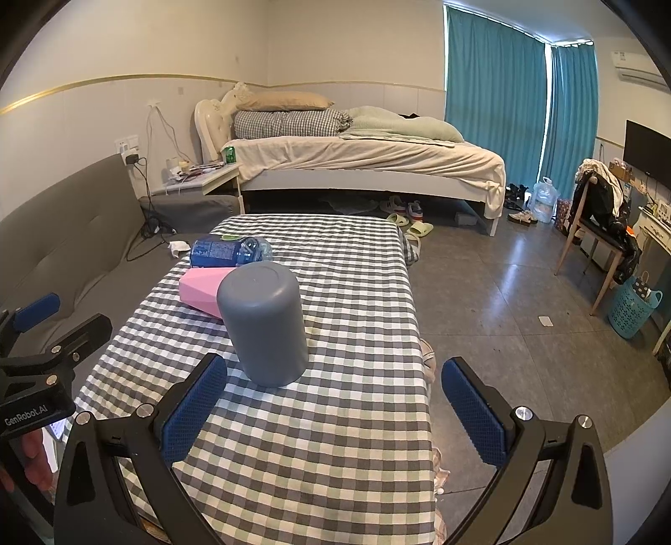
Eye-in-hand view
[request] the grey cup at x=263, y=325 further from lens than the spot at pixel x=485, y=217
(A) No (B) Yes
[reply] A
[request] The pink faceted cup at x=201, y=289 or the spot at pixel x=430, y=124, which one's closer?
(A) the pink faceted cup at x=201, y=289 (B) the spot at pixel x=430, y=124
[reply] A
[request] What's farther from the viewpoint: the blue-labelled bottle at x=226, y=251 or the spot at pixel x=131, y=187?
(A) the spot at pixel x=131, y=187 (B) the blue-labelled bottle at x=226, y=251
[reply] A
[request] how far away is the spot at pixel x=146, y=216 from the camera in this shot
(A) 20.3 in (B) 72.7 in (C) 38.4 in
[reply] C
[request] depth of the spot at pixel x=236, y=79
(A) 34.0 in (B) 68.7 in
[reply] B
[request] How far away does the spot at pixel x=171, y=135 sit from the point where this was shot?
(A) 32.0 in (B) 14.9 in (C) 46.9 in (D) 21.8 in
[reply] C
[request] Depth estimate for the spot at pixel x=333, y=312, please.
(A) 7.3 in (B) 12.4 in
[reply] B
